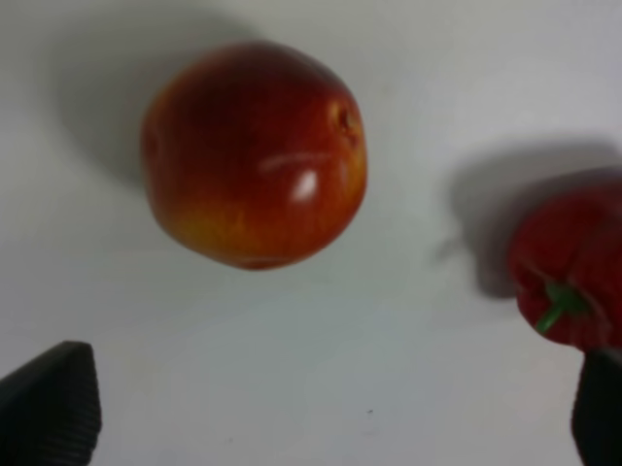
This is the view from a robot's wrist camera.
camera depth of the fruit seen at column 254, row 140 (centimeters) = 15.6
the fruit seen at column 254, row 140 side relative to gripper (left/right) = left
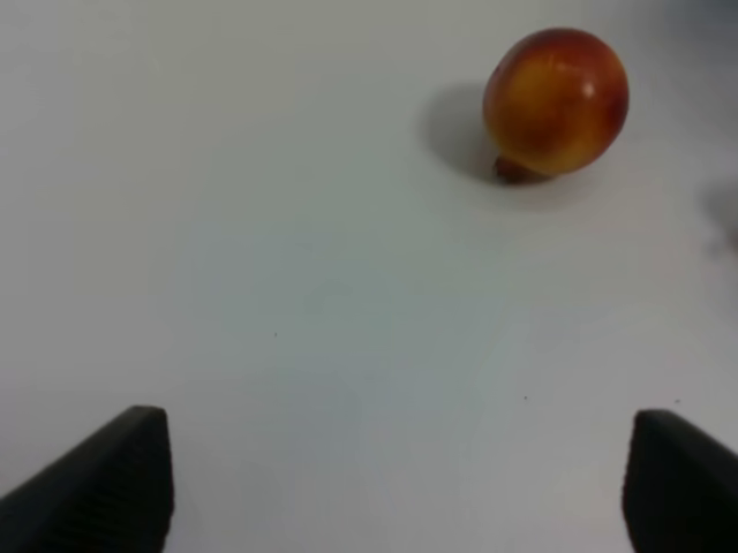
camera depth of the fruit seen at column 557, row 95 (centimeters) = 35.8
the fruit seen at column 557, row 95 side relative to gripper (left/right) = right
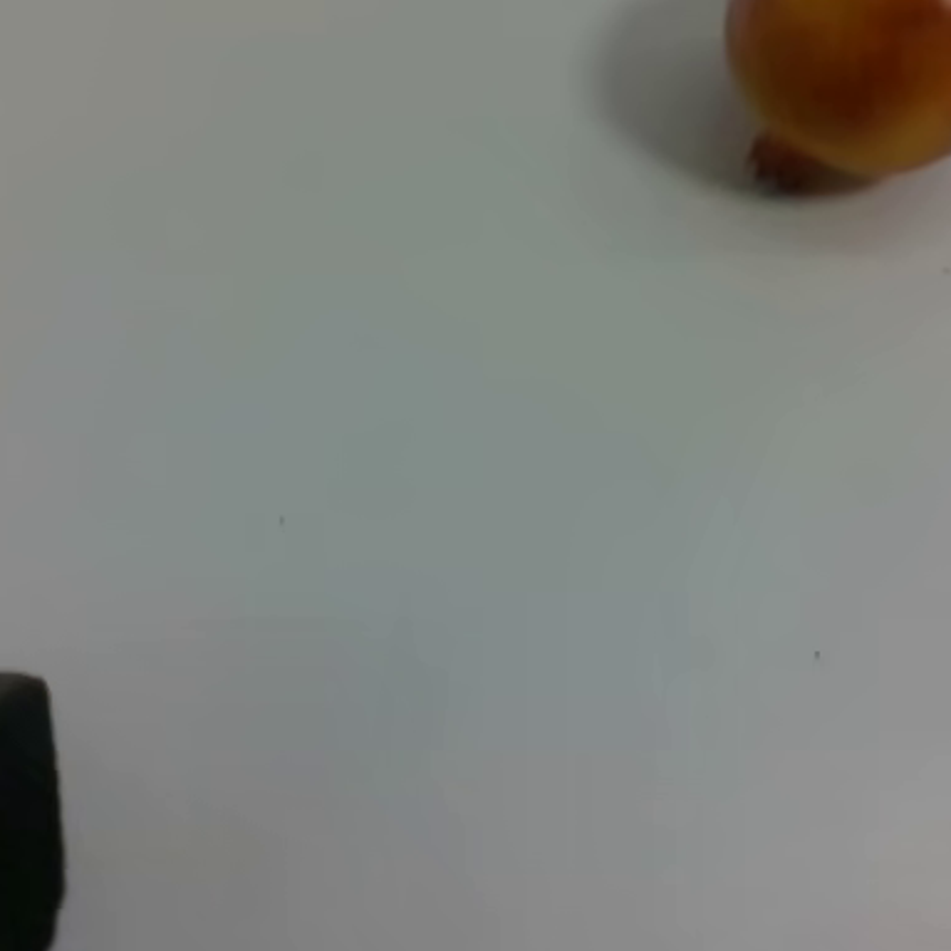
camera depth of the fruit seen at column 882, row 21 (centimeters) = 35.9
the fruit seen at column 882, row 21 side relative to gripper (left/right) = right
